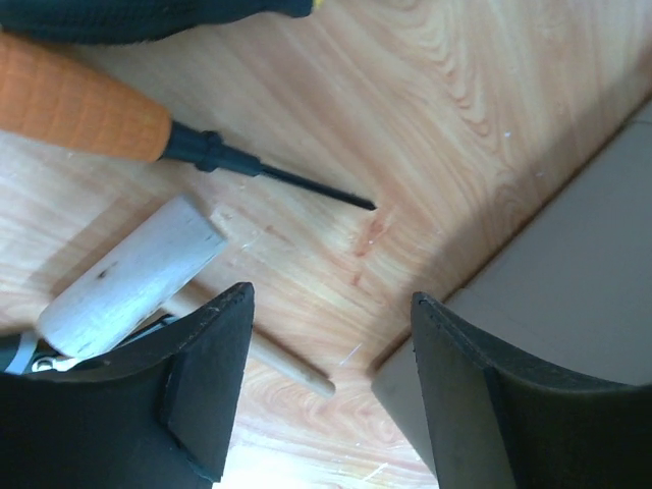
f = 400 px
**Tell me if the tool tip is pointed at the handle at x=57, y=102 with no more than 0.05 m of miss. Write 1 for yes and 0 for no.**
0

**how far till the fingertips are even with the handle at x=57, y=102**
~0.020 m

